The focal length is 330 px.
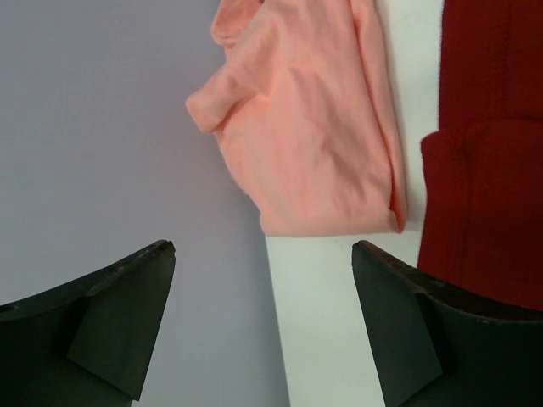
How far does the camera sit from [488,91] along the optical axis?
0.159 meters

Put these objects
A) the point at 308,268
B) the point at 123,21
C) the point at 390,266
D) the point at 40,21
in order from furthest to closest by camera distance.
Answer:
the point at 123,21 > the point at 40,21 > the point at 308,268 > the point at 390,266

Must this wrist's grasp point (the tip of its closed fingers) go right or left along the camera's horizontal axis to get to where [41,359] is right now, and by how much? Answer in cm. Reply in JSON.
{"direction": "left", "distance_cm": 4.2}

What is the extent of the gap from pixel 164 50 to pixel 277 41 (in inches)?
9.29

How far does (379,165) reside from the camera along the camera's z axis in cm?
21.8

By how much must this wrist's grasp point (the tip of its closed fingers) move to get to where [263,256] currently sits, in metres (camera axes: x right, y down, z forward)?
(-0.009, 0.051, 0.316)

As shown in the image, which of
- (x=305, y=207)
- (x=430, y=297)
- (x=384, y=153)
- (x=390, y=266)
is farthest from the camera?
(x=305, y=207)

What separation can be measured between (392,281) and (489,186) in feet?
0.330

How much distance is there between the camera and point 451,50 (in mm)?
172

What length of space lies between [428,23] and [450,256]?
13.1 centimetres

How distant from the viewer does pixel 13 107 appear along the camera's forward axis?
0.357 metres

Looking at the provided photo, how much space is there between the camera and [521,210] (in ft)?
0.496

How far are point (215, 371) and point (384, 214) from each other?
34.6cm

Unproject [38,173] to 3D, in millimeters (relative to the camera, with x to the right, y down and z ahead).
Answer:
(-261, -39, 365)

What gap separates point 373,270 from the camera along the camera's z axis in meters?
0.117

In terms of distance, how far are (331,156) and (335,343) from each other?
0.188 meters

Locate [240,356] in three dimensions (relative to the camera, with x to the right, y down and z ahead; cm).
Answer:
(-4.5, 20.2, 45.0)

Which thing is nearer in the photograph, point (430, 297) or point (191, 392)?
point (430, 297)

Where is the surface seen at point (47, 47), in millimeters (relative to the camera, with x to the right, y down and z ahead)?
(-257, -182, 372)

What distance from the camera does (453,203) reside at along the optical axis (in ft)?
0.583

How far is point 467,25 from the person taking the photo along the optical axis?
16.4cm

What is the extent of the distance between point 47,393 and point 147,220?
35.5 centimetres

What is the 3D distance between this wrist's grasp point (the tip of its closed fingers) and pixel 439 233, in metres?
0.105

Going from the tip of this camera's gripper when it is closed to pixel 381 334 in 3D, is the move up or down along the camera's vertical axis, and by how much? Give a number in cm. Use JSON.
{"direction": "down", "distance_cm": 2.6}

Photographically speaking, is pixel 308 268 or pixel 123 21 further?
pixel 123 21

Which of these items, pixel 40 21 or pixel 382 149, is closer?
pixel 382 149

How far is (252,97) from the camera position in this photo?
320 mm
